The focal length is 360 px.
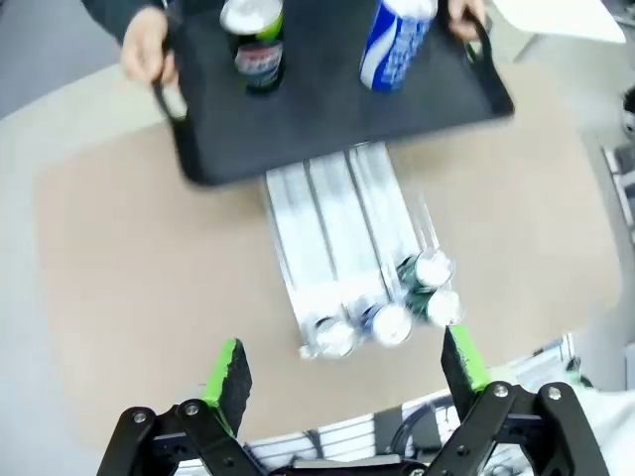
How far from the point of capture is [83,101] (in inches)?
60.72

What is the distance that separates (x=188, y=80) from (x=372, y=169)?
0.335 meters

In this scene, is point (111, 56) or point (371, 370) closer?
point (371, 370)

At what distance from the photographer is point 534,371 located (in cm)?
72.2

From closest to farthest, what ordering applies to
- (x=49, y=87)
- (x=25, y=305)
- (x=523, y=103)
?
(x=523, y=103), (x=25, y=305), (x=49, y=87)

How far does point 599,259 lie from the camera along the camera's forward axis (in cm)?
60.6

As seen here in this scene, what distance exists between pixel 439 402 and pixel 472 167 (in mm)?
487

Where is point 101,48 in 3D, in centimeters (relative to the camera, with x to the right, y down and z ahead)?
(-132.5, -123.1, 158.8)

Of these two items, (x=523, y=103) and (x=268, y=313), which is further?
(x=523, y=103)

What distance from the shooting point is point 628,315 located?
4.910ft

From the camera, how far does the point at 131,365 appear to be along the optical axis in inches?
21.45

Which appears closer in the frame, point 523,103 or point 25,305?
point 523,103

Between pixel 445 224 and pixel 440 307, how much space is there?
0.208m

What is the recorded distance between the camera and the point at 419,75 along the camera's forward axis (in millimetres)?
411

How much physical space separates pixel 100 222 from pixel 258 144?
39.0 cm

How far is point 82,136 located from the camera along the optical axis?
151.8 cm

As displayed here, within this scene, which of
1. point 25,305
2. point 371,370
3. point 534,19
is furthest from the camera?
point 25,305

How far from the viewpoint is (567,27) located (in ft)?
2.347

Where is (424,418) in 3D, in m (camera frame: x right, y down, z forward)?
(0.213, 0.350, 0.687)

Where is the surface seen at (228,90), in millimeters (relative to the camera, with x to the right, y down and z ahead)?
(-115, -197, 391)

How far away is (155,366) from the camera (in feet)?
1.796

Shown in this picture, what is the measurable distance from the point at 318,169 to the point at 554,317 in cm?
52.6

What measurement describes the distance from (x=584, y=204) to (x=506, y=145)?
0.225m
